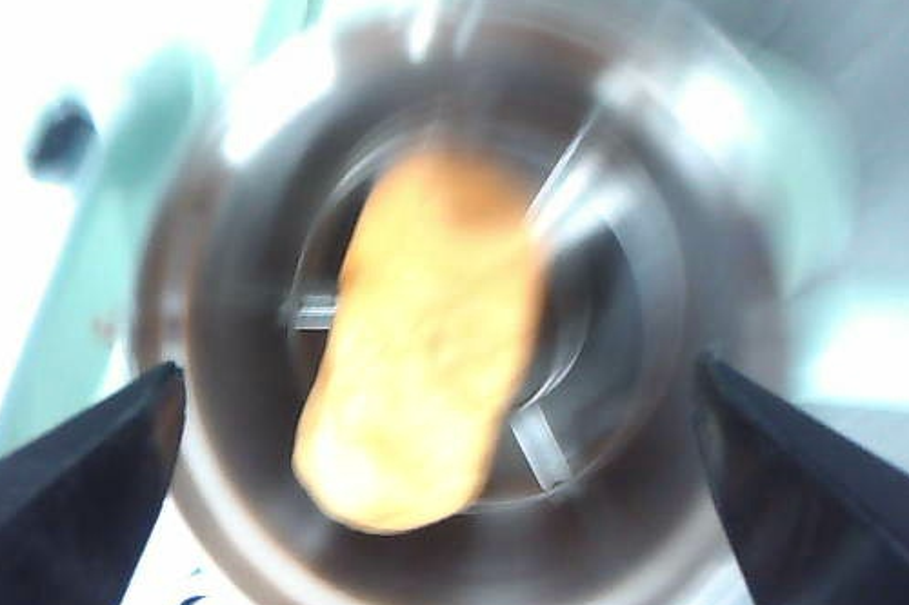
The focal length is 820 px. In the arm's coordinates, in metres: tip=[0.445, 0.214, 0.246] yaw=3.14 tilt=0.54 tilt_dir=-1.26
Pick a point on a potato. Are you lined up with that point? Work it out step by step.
Potato: at (442, 282)
Where the gripper would land: (494, 356)
Error right in the image ≈ -0.012 m
Error up in the image ≈ 0.017 m
Image right, in the arm's axes = (cos(yaw), sin(yaw)) = (cos(3.14), sin(3.14)) = (-1.000, 0.002)
Image up, in the arm's axes = (-sin(yaw), cos(yaw)) = (-0.002, -1.000)
Move = error right * image right + error up * image up = -0.012 * (-1.000, 0.002) + 0.017 * (-0.002, -1.000) = (0.012, -0.017) m
Goal = tip + move = (0.445, 0.214) + (0.012, -0.017) = (0.457, 0.197) m
Length of the move = sqrt(0.012^2 + (-0.017)^2) = 0.021 m
Lined up (within 0.02 m)? 0.021 >= 0.02, so no
